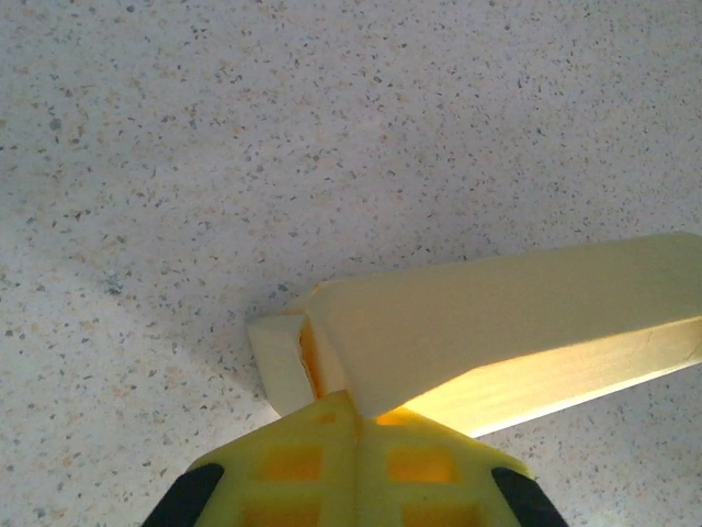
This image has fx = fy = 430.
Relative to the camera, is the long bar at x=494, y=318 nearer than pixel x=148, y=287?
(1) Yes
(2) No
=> (1) Yes
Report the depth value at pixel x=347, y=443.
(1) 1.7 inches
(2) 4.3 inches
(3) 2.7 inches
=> (3) 2.7 inches
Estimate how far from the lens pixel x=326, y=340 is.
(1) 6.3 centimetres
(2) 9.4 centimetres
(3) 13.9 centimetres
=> (2) 9.4 centimetres
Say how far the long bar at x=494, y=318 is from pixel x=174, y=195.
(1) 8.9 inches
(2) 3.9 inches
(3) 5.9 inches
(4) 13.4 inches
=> (3) 5.9 inches
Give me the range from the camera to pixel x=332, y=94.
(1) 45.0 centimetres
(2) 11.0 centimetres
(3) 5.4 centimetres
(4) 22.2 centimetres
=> (4) 22.2 centimetres
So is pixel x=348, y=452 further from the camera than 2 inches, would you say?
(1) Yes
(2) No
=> (1) Yes
